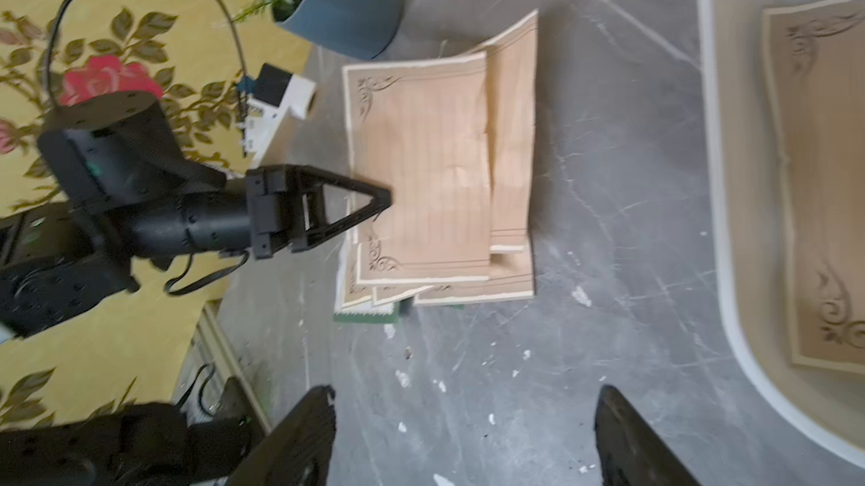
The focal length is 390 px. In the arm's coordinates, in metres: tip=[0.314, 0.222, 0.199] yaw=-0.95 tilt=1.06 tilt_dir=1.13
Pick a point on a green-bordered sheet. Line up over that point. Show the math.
Green-bordered sheet: at (367, 311)
Spot straight below the gripper: (669, 383)
Gap right in the image ≈ -0.275 m
Gap up in the image ≈ 0.053 m
Image right, in the arm's axes = (cos(yaw), sin(yaw)) = (cos(-0.95), sin(-0.95)) = (0.582, -0.813)
Image up, in the arm's axes = (-sin(yaw), cos(yaw)) = (0.813, 0.582)
Move = gap right × image right + gap up × image up = -0.275 × (0.582, -0.813) + 0.053 × (0.813, 0.582) = (-0.117, 0.254) m
New position = tip + move = (0.314, 0.222) + (-0.117, 0.254) = (0.197, 0.476) m
Length of the move = √((-0.117)² + 0.254²) = 0.280 m
Lined up before moving (within 0.02 m)? 0.280 ≥ 0.02, so no
